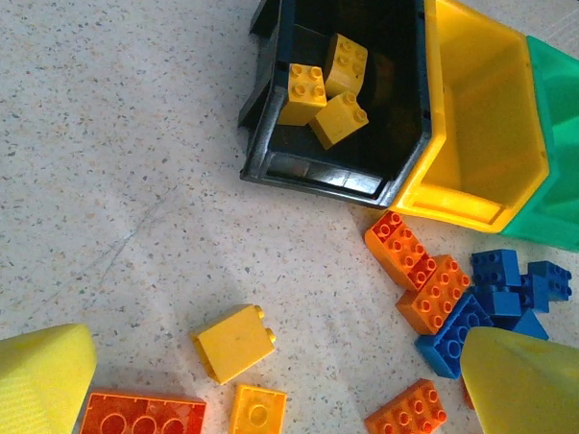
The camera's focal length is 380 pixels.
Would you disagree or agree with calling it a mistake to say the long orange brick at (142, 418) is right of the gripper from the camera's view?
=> Agree
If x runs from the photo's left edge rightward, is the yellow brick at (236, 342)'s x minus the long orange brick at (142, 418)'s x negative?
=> No
